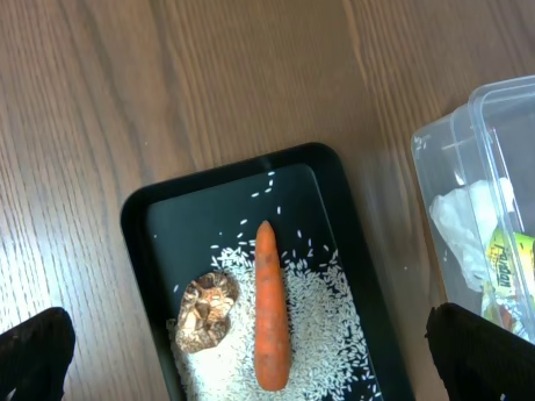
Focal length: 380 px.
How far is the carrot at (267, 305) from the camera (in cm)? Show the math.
Real span ~ 2.5 cm
Edge pixels: (257, 305), (286, 305)
Span in pixels = 286 - 257 = 29 px
Distance from the camera = focal length * real span / span in pixels = 380 * 2.5 / 29 = 32.8 cm
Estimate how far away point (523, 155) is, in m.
0.385
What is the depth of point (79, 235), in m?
0.305
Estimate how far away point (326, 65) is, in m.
0.375
